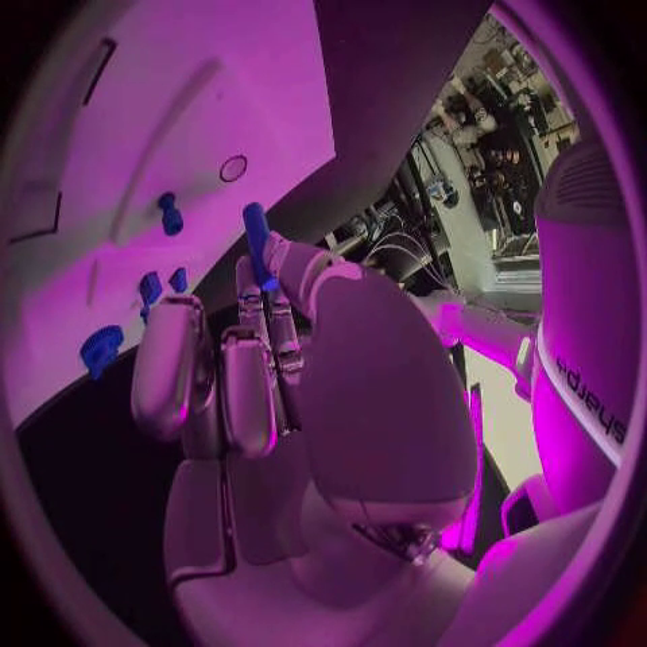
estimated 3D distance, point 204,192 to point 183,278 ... 9.6cm
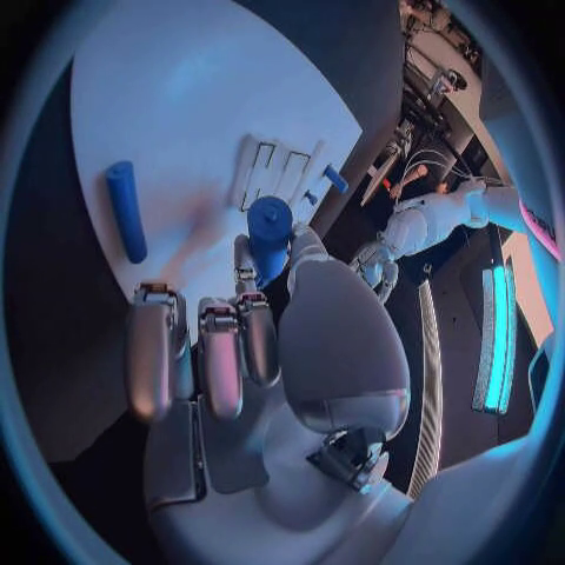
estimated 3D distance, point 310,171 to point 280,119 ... 10.3cm
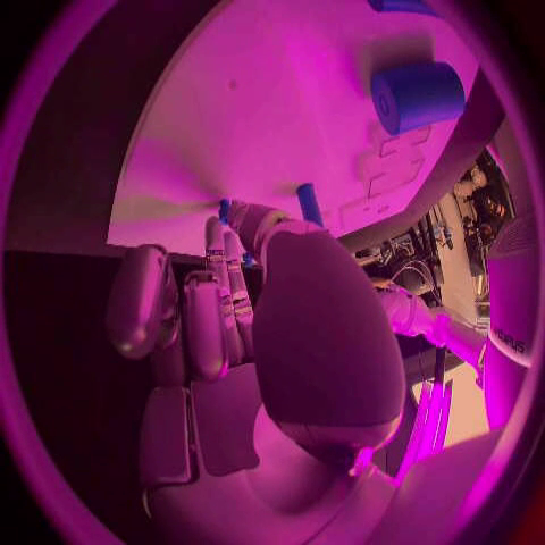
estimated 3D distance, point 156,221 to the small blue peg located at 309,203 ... 15.1cm
